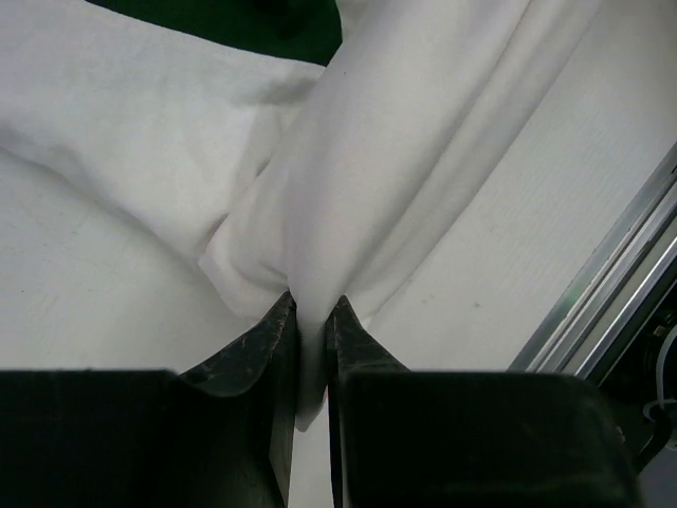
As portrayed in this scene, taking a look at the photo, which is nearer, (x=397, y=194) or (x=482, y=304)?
(x=397, y=194)

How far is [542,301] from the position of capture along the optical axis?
258mm

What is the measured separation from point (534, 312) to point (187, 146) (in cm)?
22.2

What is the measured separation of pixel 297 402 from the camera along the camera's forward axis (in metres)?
0.133

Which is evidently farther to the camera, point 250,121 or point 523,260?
point 523,260

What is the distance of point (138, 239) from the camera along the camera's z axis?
0.637ft

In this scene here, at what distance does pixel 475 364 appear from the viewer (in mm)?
255

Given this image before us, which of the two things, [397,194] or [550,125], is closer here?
[397,194]

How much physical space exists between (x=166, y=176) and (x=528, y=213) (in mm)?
198

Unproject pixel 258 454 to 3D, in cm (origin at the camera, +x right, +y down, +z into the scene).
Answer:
(-1.3, 3.4, 7.2)

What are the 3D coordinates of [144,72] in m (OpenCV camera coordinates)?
(-0.080, -0.080, 0.178)

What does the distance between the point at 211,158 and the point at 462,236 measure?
0.465 ft

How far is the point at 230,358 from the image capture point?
88 millimetres

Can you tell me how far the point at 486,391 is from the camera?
3.4cm

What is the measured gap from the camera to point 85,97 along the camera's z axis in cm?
17.1

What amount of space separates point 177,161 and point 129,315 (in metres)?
0.079

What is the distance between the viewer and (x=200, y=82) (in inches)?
7.18

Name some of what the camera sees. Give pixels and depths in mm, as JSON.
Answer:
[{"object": "white t-shirt", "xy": [402, 159], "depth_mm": 136}]
